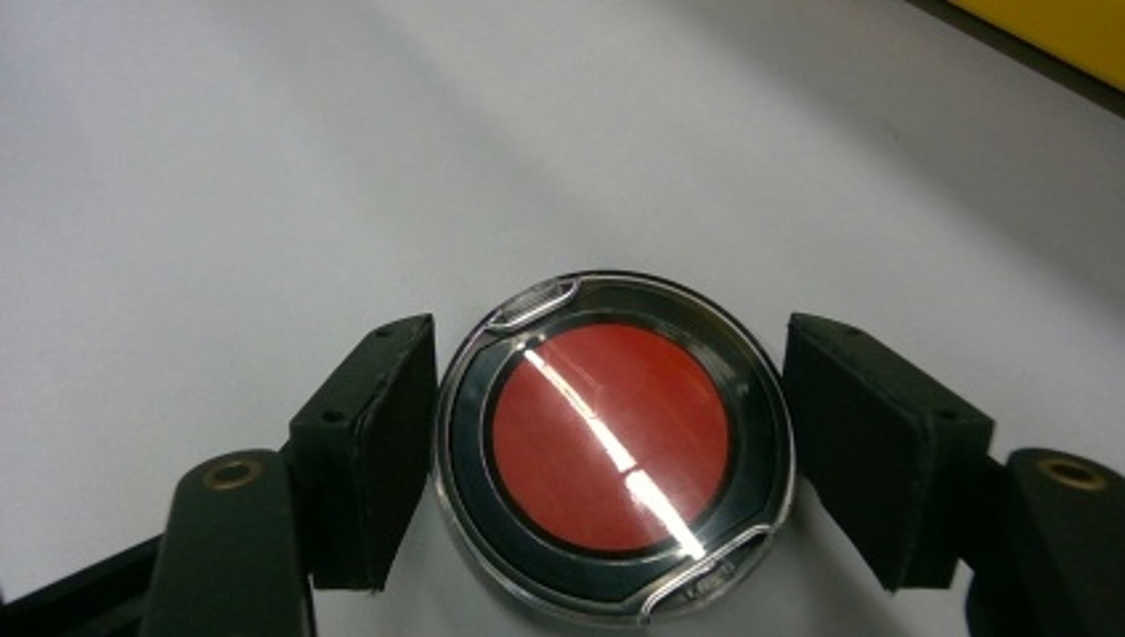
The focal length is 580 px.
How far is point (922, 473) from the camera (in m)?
0.061
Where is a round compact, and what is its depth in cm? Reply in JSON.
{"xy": [614, 439], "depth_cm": 8.4}
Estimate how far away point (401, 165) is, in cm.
13.7
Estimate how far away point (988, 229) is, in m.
0.122
